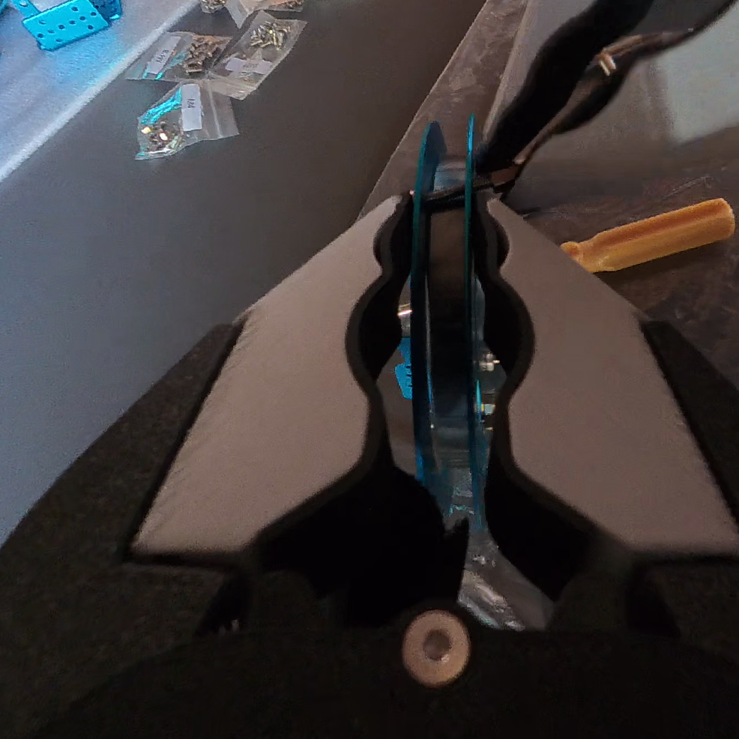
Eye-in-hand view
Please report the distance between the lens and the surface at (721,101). Approx. 0.088 m
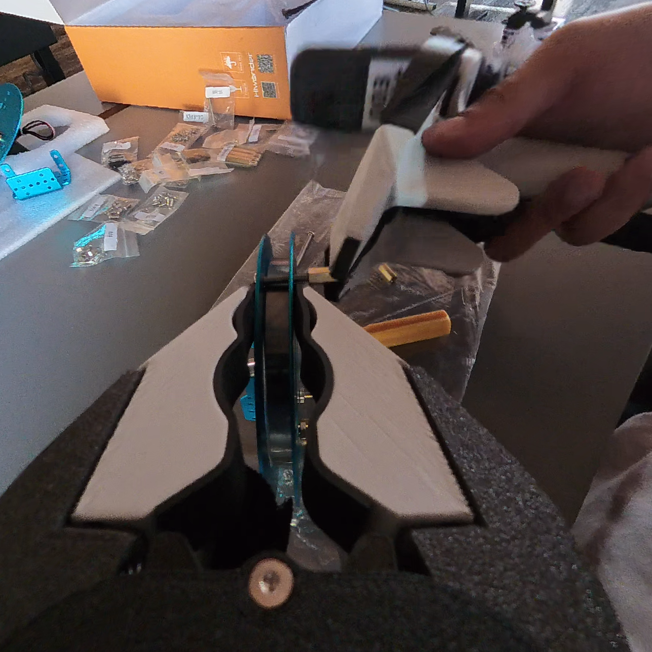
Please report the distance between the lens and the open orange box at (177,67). Approx. 0.423 m
